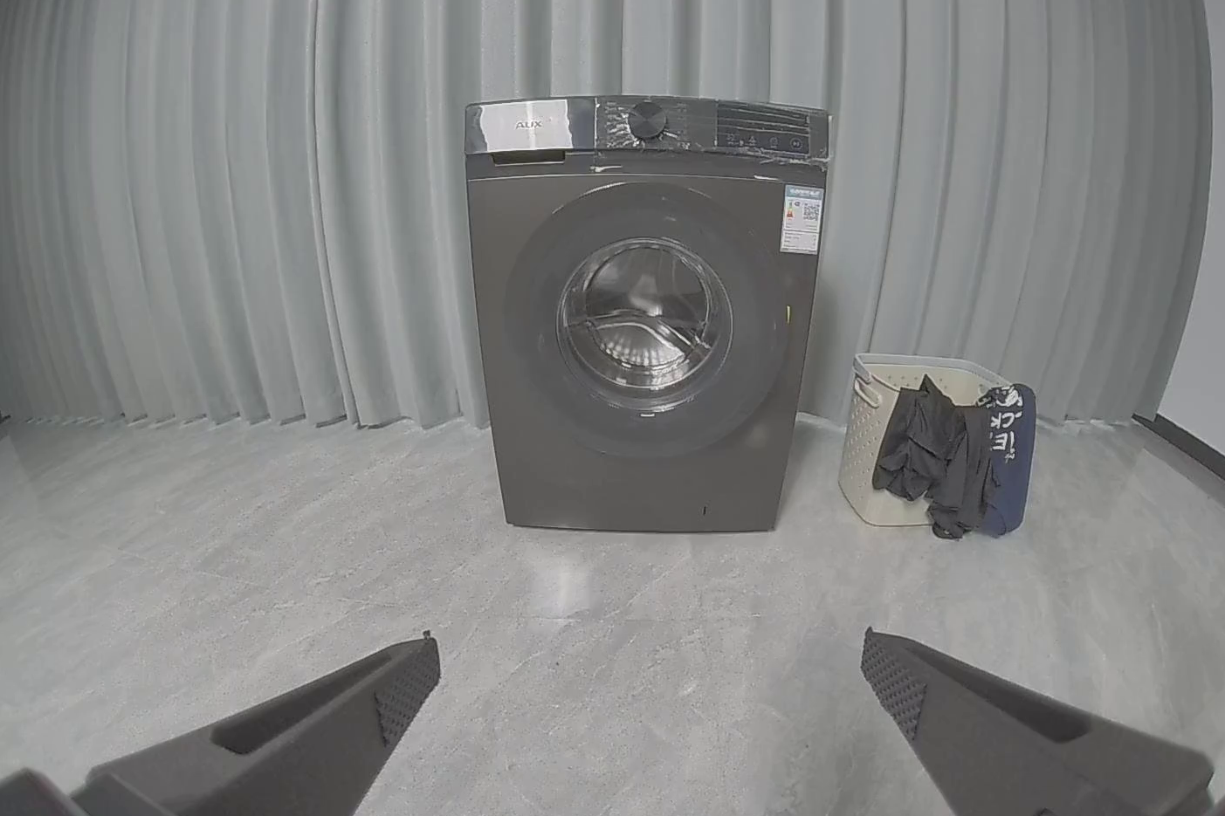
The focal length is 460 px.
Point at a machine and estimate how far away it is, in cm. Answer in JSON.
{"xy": [644, 236], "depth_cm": 70.0}
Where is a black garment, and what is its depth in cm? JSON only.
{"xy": [935, 451], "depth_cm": 78.8}
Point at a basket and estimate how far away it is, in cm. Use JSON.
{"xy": [871, 507], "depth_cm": 97.1}
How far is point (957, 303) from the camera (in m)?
1.273
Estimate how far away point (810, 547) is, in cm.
93.3
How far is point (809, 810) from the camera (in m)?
0.456
